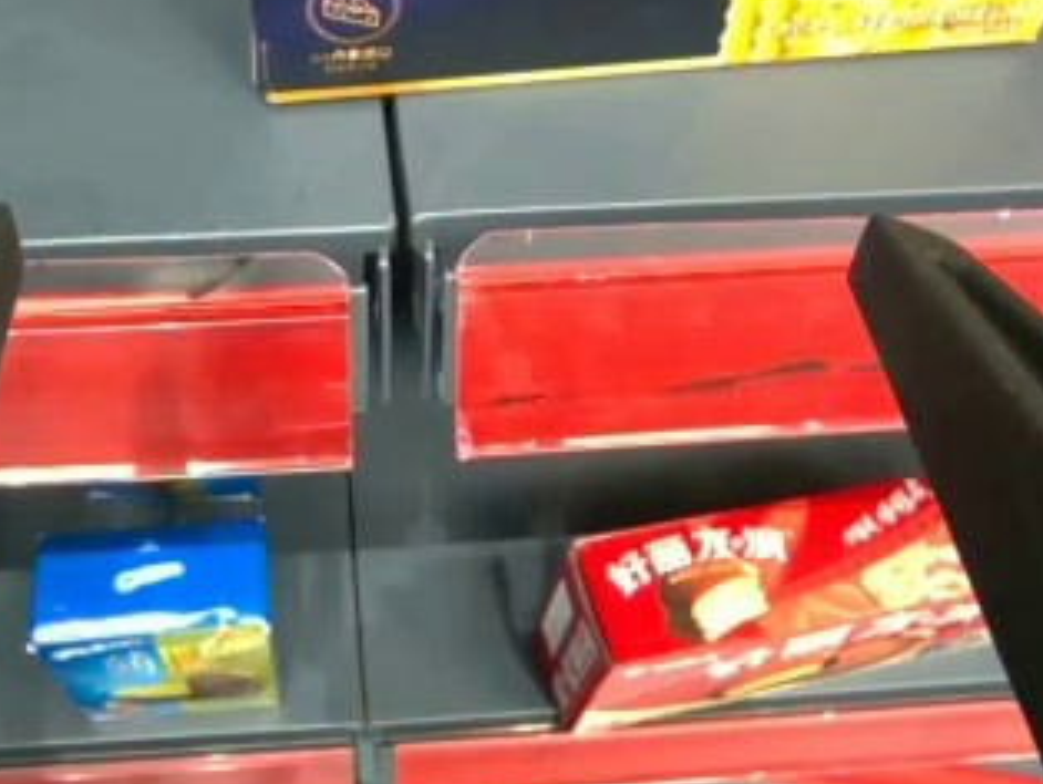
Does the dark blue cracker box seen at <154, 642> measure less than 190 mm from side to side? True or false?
True.
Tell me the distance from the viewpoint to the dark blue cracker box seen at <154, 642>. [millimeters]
Around 437 mm.
